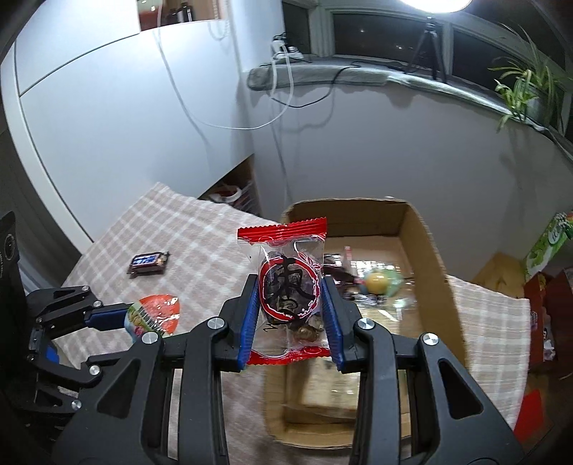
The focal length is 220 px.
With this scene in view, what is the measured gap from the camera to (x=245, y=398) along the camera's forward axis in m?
0.170

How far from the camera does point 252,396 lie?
0.171m

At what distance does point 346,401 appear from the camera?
0.132 m

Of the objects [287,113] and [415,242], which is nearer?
[415,242]

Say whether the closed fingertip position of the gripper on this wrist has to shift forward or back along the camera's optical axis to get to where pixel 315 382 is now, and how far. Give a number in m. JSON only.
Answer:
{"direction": "forward", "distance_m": 0.021}

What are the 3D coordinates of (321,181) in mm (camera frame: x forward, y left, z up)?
(729, -113, 152)

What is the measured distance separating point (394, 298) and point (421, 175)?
1.460 ft

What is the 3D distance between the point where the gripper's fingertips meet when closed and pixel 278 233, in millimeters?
33

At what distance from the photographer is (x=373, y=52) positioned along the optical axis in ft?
2.896

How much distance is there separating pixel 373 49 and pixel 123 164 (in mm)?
1300

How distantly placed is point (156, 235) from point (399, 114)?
606 mm

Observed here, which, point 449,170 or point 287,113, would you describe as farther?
point 287,113

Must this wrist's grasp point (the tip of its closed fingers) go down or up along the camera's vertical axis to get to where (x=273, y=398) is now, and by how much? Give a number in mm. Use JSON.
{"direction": "down", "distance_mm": 101}

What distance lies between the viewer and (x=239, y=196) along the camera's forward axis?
2.729ft

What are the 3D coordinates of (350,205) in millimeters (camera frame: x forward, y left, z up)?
(272, -80, 26)

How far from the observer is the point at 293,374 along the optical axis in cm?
18.2

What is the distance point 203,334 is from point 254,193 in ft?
2.905

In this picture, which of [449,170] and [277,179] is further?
[277,179]

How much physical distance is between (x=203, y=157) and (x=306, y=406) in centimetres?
64.0

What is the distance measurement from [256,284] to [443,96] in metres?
0.564

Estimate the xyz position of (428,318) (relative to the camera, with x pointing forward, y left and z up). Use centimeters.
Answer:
(19.1, -15.5, -10.2)

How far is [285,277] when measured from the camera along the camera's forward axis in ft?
0.376

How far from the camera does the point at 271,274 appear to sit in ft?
0.380

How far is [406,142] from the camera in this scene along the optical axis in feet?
1.614

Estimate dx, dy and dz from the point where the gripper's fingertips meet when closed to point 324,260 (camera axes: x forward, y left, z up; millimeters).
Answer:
(102, -39, 0)

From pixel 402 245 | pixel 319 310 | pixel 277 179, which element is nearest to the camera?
pixel 319 310

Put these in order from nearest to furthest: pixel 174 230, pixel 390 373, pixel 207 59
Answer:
pixel 390 373 < pixel 174 230 < pixel 207 59
